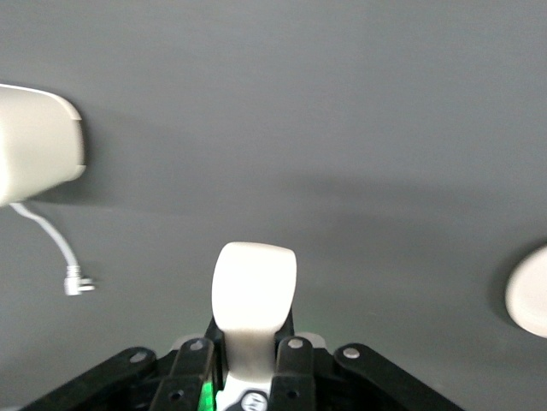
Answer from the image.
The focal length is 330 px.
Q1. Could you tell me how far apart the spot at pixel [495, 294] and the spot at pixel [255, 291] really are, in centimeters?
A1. ~61.2 centimeters.

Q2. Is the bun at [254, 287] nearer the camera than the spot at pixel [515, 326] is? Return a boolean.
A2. True

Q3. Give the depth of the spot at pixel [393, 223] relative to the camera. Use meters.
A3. ~0.542 meters.

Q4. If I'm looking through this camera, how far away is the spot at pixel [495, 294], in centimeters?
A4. ~58.5 centimeters.

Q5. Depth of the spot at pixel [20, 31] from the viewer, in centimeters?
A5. ~46.0 centimeters.

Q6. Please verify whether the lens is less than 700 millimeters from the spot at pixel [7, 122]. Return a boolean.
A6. True

